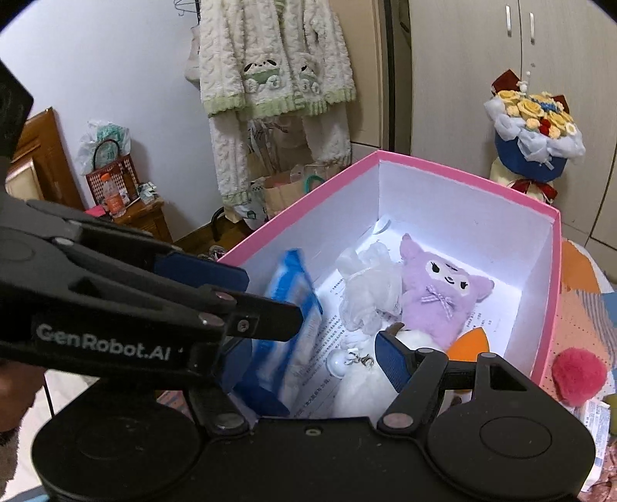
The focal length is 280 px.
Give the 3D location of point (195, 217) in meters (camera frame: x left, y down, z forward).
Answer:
(0.650, -0.305, 1.498)

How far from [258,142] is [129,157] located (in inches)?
25.93

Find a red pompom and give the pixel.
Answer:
(579,372)

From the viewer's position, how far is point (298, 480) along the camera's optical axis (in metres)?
0.040

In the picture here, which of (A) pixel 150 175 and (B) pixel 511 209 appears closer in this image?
(B) pixel 511 209

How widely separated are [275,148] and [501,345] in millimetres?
1430

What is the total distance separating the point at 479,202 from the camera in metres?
0.243

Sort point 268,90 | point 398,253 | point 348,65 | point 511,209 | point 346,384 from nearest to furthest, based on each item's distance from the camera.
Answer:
point 346,384, point 511,209, point 398,253, point 268,90, point 348,65

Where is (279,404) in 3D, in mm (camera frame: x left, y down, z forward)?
(22, 89, 178)

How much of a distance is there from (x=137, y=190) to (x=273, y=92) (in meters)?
0.672

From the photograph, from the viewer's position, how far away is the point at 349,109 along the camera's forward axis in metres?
1.053

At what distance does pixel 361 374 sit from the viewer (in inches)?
6.65

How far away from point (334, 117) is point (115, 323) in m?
1.168

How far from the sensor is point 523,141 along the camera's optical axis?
0.439 metres

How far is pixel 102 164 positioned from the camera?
35.85 inches

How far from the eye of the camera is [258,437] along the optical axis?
0.169 ft

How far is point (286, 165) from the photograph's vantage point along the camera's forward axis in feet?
4.616

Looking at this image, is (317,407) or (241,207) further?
(241,207)
